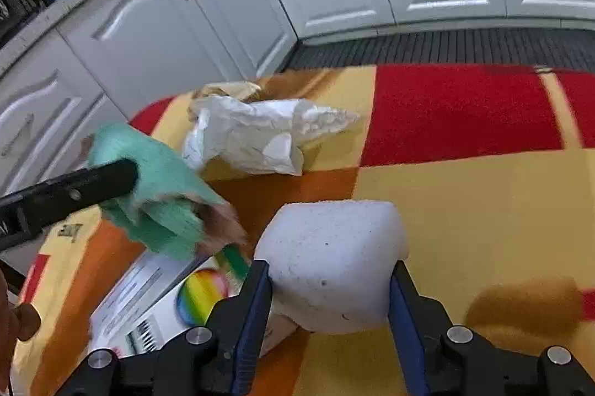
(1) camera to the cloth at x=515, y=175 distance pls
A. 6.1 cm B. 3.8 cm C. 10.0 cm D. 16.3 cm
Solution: D
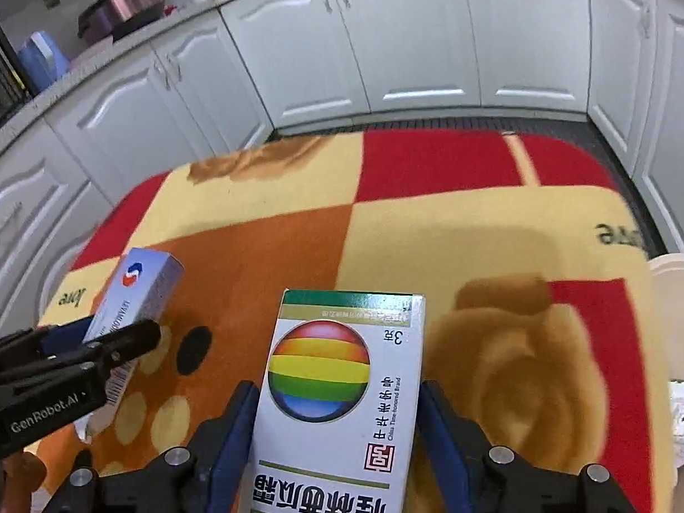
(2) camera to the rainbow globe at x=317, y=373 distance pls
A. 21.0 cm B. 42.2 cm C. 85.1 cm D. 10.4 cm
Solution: D
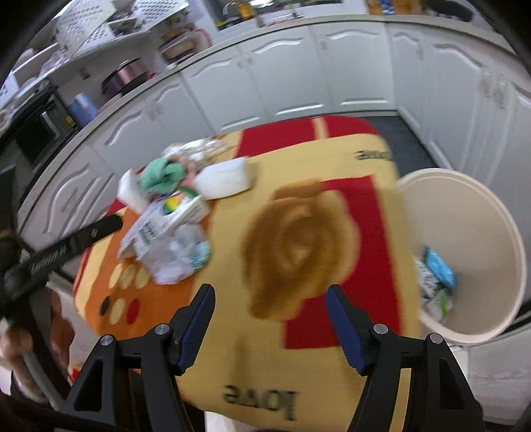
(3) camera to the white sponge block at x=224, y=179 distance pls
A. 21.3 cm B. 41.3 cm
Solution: A
